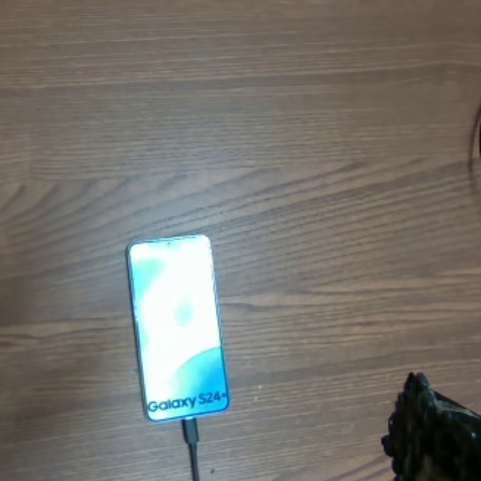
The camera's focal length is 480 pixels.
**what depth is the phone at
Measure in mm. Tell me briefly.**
The phone lies at roughly 427mm from the camera.

